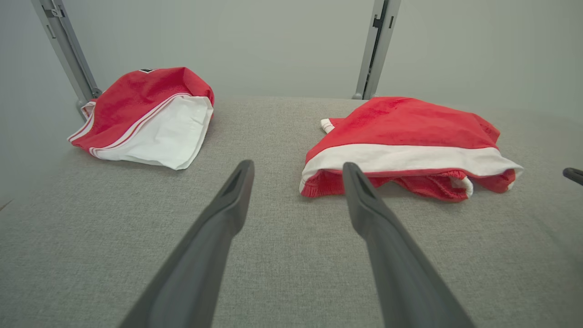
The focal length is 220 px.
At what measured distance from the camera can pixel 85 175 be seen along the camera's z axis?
0.264 meters

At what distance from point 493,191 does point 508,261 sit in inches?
3.65

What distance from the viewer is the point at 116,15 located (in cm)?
66.5

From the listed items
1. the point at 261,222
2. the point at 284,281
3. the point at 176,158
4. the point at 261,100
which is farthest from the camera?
the point at 261,100

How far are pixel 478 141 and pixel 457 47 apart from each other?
703 millimetres

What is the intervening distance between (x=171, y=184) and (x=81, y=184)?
0.361ft

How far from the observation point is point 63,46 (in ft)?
2.248

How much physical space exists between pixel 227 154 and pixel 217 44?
1.947ft

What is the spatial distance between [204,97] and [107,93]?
0.500ft

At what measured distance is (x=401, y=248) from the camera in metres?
0.064

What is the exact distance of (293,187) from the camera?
0.252 meters

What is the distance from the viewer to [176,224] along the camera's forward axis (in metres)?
0.213

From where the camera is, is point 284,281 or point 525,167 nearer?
point 284,281

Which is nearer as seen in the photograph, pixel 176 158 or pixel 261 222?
pixel 261 222

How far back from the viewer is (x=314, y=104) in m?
0.441

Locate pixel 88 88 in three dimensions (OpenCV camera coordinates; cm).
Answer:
(-70.2, -23.3, 73.7)

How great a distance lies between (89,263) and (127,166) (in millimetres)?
125

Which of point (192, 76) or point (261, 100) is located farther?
point (261, 100)

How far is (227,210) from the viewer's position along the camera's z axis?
7.6cm

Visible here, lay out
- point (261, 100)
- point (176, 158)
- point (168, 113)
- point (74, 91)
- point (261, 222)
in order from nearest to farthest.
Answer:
point (261, 222) < point (176, 158) < point (168, 113) < point (261, 100) < point (74, 91)

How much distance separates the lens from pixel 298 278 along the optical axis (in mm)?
183

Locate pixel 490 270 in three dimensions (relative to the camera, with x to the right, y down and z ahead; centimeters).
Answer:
(17.9, 10.4, 19.1)

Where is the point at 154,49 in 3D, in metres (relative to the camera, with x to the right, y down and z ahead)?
(-0.462, -0.360, 0.732)
